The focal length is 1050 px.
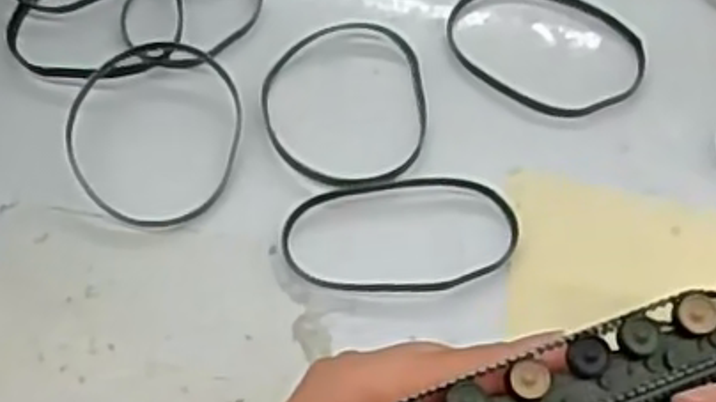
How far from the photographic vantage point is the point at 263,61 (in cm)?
36.0

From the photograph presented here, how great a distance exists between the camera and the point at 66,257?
32.8cm

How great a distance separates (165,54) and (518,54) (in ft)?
0.397

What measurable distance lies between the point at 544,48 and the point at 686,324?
0.169 m

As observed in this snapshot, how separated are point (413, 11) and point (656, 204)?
10.7 cm

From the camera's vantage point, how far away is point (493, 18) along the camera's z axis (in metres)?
0.368

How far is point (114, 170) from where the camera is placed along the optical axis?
1.107ft

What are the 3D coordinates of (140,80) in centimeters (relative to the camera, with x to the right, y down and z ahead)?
(-7.4, -4.1, 35.4)

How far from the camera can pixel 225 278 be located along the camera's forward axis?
325 millimetres

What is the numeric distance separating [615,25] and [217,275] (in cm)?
16.4

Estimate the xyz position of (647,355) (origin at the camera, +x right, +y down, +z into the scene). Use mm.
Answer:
(58, 31, 211)

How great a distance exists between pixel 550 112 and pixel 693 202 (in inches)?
2.16

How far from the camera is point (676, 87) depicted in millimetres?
356

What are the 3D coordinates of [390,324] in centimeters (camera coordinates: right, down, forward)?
(1.0, 3.8, 31.6)

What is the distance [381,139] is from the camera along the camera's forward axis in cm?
34.7

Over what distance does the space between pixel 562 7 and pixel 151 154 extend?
153 mm

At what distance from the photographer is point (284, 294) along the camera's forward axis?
0.322 m

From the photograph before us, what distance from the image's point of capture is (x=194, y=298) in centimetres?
32.3

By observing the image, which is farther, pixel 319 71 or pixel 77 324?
pixel 319 71

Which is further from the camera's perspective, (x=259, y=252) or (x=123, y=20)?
(x=123, y=20)
